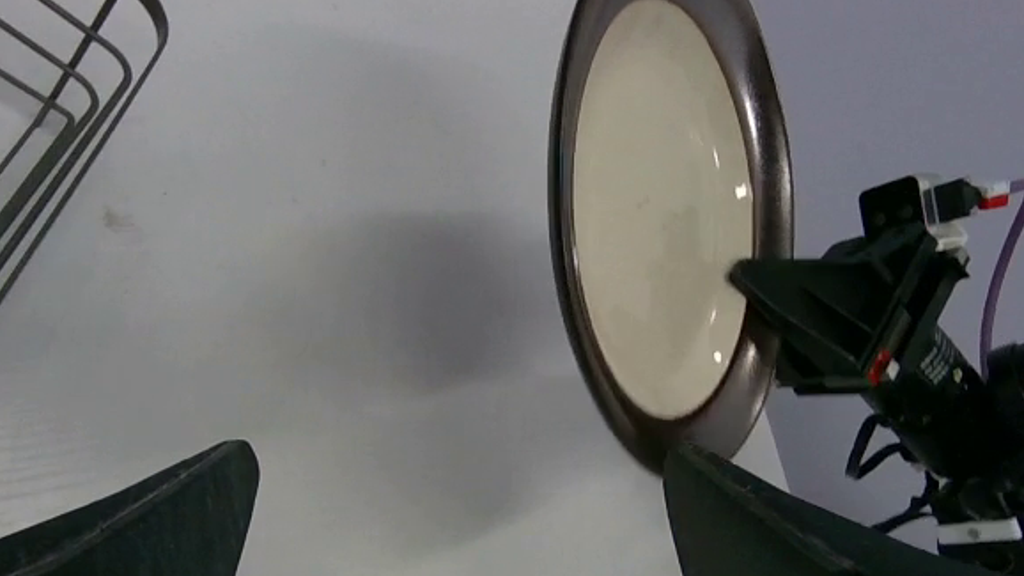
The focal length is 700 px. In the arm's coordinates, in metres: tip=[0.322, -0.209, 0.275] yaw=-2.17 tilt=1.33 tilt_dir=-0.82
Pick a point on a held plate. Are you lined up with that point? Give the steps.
Held plate: pixel (661, 206)
Spot straight below the gripper: (128, 554)
Gap right in the image ~ 0.126 m
Gap up in the image ~ 0.133 m
Image right, in the arm's axes = (cos(yaw), sin(yaw)) = (cos(-2.17), sin(-2.17)) = (-0.564, -0.826)
Image up, in the arm's axes = (-sin(yaw), cos(yaw)) = (0.826, -0.564)
Move = gap right * image right + gap up * image up = 0.126 * (-0.564, -0.826) + 0.133 * (0.826, -0.564) = (0.039, -0.179) m
Target = tip + move = (0.322, -0.209) + (0.039, -0.179) = (0.361, -0.388) m
Distance to move = sqrt(0.039**2 + (-0.179)**2) = 0.183 m
Lined up (within 0.02 m)? 0.183 >= 0.02, so no
